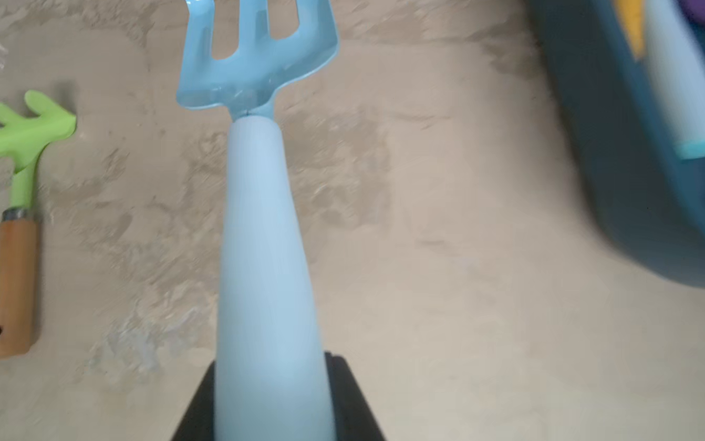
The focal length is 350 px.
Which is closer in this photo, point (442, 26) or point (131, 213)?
point (131, 213)

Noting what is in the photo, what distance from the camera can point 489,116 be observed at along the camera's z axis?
24.8cm

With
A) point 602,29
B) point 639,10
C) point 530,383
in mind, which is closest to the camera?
point 602,29

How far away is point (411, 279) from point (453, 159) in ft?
0.254

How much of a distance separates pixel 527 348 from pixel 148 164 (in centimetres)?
25.6

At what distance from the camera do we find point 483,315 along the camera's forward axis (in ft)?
0.734

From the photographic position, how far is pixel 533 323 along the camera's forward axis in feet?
0.737

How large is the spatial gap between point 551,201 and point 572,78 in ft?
0.223

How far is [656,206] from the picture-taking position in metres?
0.190

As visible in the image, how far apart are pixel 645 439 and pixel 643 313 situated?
0.185ft

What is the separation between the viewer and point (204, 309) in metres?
0.212

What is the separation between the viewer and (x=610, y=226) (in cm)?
22.8

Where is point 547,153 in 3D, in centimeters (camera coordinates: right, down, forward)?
(11.6, -4.1, 24.5)

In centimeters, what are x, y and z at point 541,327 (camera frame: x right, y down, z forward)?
(9.8, 5.2, 22.5)

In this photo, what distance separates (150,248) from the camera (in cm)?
21.6

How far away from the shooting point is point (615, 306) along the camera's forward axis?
0.230 m

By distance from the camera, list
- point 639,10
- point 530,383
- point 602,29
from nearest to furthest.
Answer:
point 602,29 → point 530,383 → point 639,10

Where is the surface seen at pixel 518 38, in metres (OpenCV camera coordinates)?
(0.111, -0.120, 0.260)

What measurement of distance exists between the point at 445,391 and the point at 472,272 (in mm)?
63

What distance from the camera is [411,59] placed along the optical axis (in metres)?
0.254

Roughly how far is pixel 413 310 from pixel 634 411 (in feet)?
0.362

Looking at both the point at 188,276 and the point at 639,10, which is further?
the point at 639,10

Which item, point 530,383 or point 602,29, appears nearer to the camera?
point 602,29
